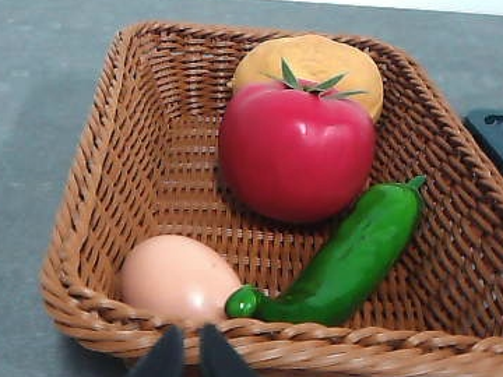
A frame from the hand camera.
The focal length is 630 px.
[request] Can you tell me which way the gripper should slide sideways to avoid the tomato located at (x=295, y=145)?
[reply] Left.
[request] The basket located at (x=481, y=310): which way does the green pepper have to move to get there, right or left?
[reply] Right.
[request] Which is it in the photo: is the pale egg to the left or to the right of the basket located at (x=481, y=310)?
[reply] Left.
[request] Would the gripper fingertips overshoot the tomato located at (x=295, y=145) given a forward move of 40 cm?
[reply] Yes.
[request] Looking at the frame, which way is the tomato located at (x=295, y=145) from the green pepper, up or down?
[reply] Up.
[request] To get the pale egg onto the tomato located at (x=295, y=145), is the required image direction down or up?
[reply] Up.
